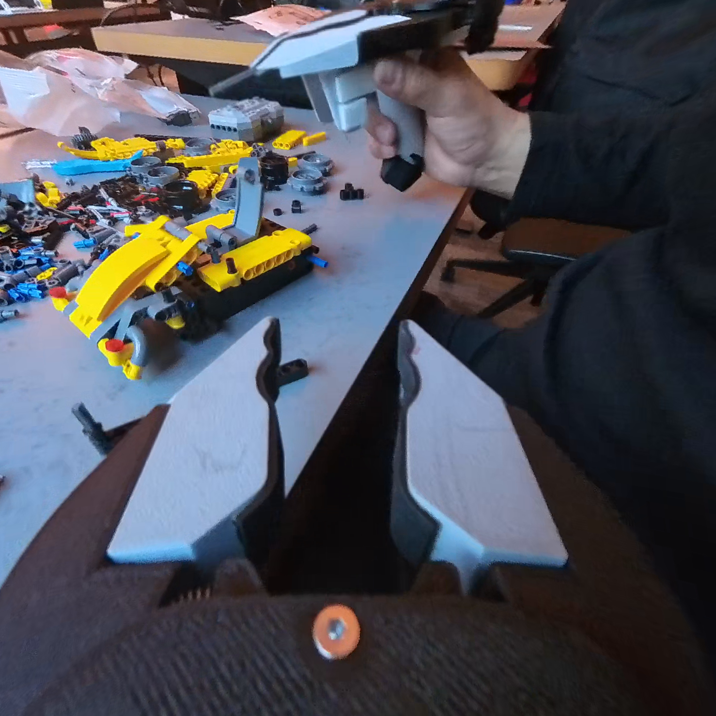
The range from the camera to the model at column 188, row 267 is 20.4 centimetres.
The estimated depth of the point at column 272, row 300 from the camera is 25.7 centimetres.
Measured point to point, the model at column 188, row 267 and the point at column 641, row 162 are 35.2 centimetres apart.
Relative to the camera, the point at column 503, row 2 sits at a depth of 28.6 centimetres.
The distance between the camera and the point at column 545, row 247 comes out to 40.4 centimetres.
The point at column 472, row 488 is at a depth of 7.4 centimetres.
The distance from the point at column 272, row 300 to the point at column 503, row 2 is 27.0 centimetres.
The z-distance from the camera to the point at column 336, row 7 is 77.1 centimetres.
